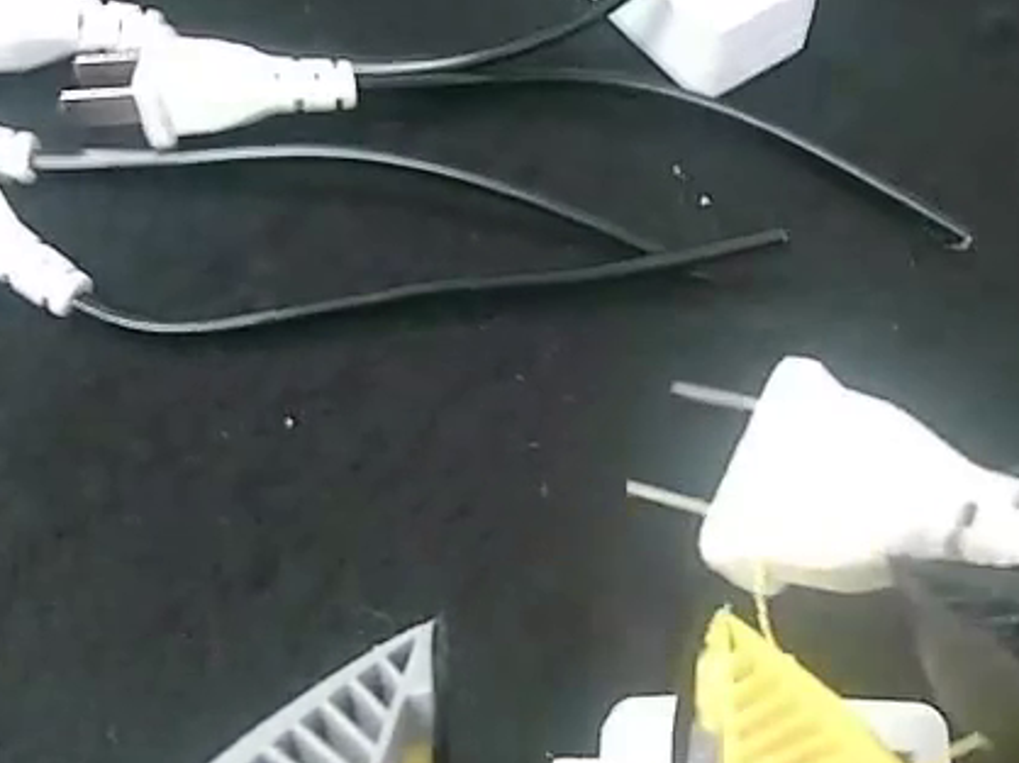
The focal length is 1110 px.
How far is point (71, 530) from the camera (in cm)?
18.2
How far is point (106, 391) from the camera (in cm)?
19.3
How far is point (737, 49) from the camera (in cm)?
21.9
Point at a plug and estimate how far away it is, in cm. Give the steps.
Location: (179, 88)
Edges: (66, 114), (326, 58)
Span in pixels = sqrt((326 - 66)**2 + (114 - 58)**2) = 266 px
Actual span ~ 4.9 cm
Depth = focal length * actual span / span in pixels = 1110 * 4.9 / 266 = 20.4 cm
